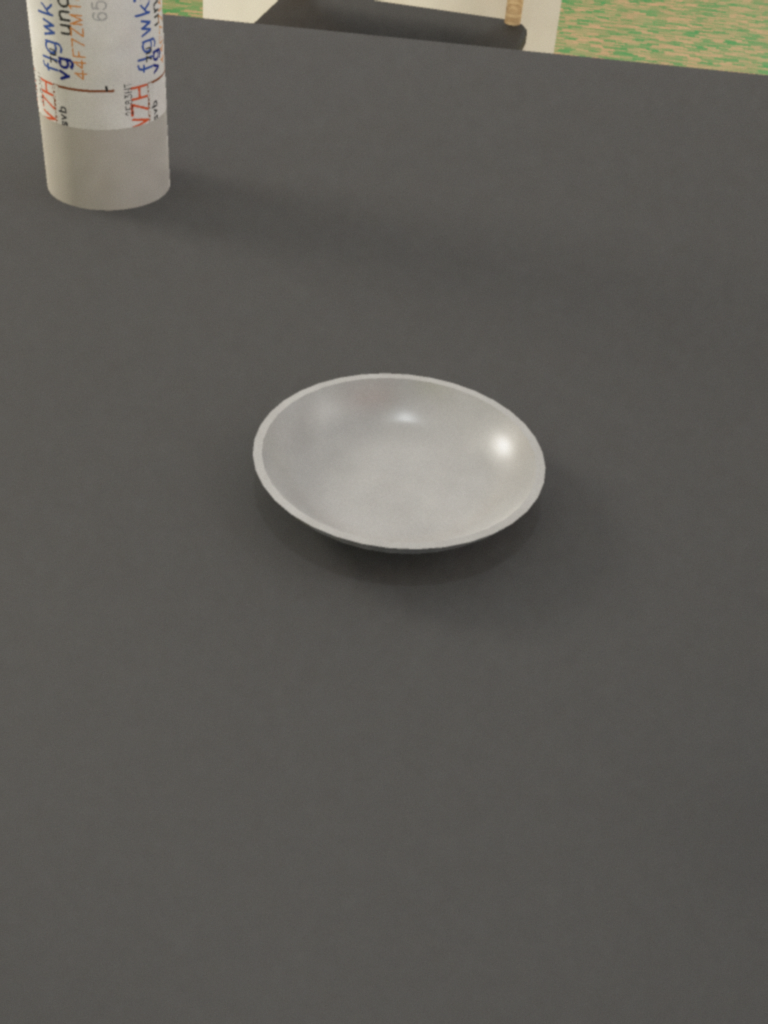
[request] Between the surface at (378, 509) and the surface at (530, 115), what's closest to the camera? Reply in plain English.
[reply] Checking the surface at (378, 509) against the surface at (530, 115), the one with less depth is the surface at (378, 509).
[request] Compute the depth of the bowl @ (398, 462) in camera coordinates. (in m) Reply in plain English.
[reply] From the lens, the bowl @ (398, 462) is about 0.446 m away.
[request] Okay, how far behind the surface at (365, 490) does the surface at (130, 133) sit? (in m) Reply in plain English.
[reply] The distance from the camera to the surface at (130, 133) exceeds that to the surface at (365, 490) by 0.144 m.
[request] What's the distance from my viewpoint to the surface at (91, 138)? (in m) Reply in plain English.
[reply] From where the picture was taken, the surface at (91, 138) is about 0.572 m away.
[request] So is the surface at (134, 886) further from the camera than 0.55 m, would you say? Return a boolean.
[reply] false
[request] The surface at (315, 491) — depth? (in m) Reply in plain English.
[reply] The surface at (315, 491) has a depth from the camera of 0.429 m.
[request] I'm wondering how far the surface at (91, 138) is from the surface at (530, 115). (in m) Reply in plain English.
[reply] Going straight from the surface at (530, 115) to the surface at (91, 138) covers 0.277 m.
